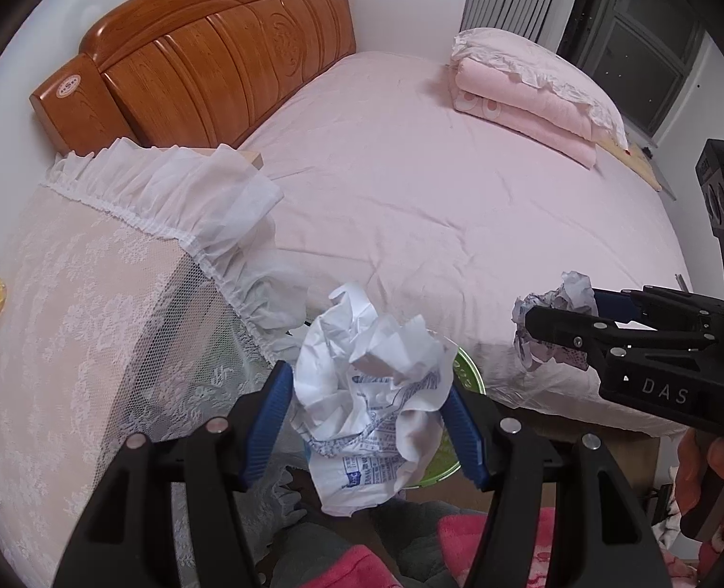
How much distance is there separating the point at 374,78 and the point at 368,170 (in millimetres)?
676

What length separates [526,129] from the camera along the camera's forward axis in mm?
843

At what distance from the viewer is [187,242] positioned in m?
0.20

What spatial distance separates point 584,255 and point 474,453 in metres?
0.82

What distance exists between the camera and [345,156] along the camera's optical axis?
2.350 feet

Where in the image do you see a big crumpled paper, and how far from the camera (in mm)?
(367, 370), 94 mm

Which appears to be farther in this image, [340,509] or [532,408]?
[532,408]

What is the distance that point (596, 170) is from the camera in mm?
870

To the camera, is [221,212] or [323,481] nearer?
[323,481]

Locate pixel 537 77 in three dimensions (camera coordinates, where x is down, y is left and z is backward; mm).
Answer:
(-748, -602, -655)

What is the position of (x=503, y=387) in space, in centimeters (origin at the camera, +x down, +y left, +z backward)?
(21.5, -32.7, -59.6)

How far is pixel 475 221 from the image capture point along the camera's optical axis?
0.64 meters

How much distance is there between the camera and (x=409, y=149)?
0.75 meters

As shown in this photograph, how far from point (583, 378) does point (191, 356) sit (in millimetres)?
738

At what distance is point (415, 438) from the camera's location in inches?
3.67

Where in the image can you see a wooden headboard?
(216, 62)

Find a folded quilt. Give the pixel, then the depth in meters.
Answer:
[531, 118], 0.803 meters

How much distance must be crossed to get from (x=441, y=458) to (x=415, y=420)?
443 mm

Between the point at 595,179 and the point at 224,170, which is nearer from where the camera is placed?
the point at 224,170

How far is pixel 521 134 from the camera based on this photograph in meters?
0.88
